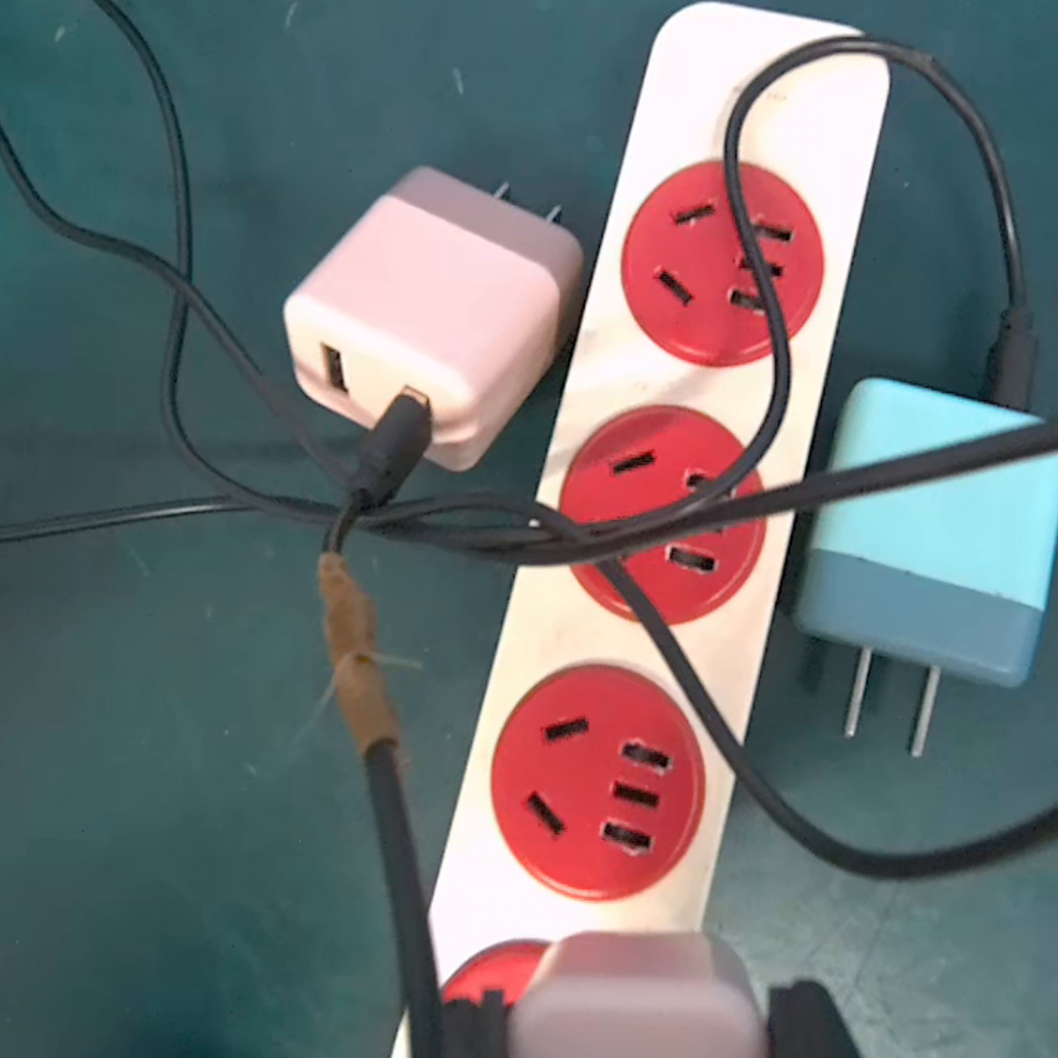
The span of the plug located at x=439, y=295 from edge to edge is 4.9 centimetres.
